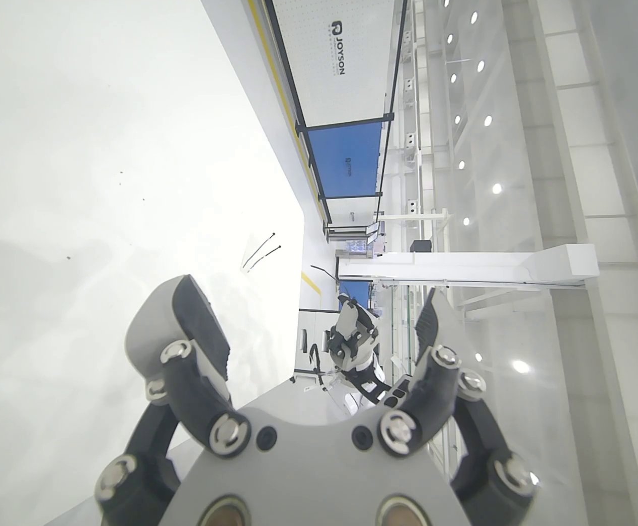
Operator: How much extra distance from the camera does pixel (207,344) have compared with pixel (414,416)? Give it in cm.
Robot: 2.1 cm
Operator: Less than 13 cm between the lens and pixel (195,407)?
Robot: yes
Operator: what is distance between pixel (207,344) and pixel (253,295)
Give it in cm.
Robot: 38.2 cm
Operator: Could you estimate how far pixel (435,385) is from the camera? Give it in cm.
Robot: 7.1 cm
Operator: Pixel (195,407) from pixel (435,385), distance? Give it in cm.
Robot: 7.3 cm
